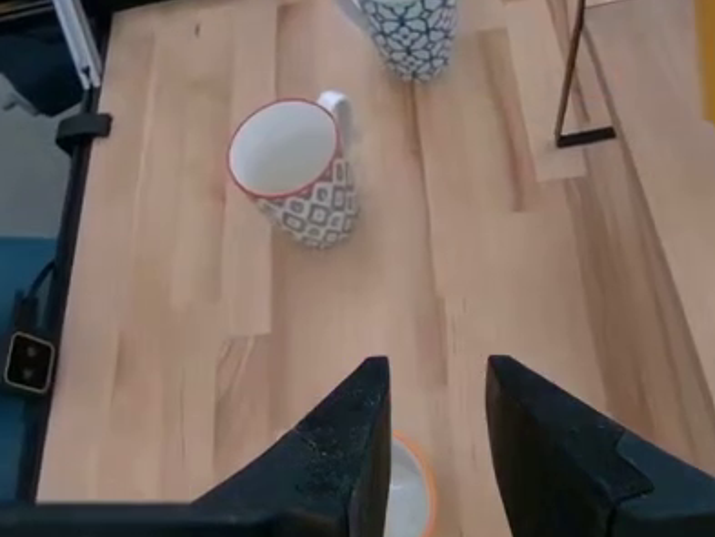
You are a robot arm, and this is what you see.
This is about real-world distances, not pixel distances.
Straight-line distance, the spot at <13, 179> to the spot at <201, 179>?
58.8 in

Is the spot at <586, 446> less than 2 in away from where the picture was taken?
no

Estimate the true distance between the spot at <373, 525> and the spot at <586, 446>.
1.2 in

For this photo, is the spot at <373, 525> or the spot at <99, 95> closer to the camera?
the spot at <373, 525>

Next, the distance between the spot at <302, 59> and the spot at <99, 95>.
8.9 in

